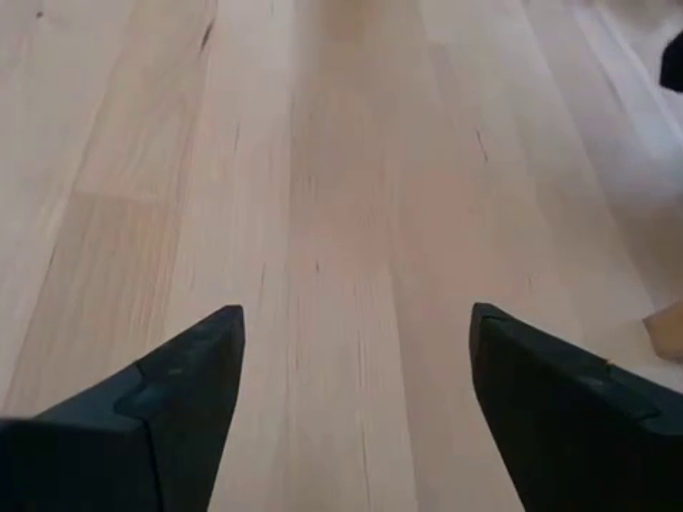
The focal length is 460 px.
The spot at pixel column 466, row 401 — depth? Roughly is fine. 19 centimeters
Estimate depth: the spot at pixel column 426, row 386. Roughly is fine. 19 centimeters
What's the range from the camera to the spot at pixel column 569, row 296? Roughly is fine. 23 centimeters
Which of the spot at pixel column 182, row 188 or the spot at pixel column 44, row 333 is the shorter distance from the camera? The spot at pixel column 44, row 333
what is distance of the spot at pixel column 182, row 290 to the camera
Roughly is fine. 18 centimeters
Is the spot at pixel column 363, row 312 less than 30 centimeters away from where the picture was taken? Yes
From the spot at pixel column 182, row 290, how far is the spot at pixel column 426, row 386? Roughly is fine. 10 centimeters
